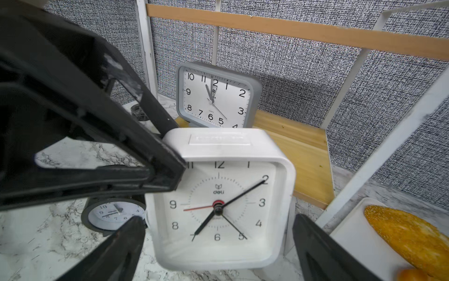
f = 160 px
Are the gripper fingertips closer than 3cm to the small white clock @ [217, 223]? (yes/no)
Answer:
Yes
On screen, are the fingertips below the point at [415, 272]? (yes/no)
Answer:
No
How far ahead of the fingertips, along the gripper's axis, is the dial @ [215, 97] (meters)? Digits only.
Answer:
0.208
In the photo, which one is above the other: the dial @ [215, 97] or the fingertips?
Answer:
The dial @ [215, 97]
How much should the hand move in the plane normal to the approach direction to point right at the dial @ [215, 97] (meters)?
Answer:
0.008 left; 0.022 up
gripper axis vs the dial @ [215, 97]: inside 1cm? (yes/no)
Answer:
No
